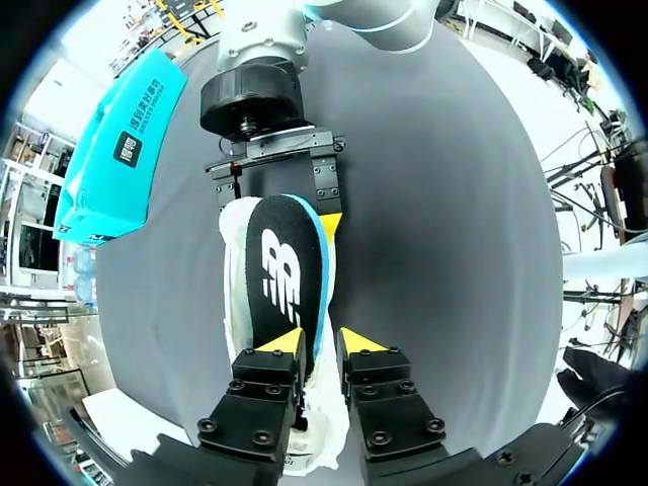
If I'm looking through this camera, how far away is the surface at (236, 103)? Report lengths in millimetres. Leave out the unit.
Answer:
102
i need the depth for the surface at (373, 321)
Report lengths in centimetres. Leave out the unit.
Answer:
21.0
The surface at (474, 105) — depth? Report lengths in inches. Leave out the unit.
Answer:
8.5
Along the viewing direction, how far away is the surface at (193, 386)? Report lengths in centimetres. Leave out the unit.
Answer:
23.5
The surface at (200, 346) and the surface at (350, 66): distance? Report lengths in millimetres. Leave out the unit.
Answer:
485
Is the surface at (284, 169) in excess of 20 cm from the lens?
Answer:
Yes.
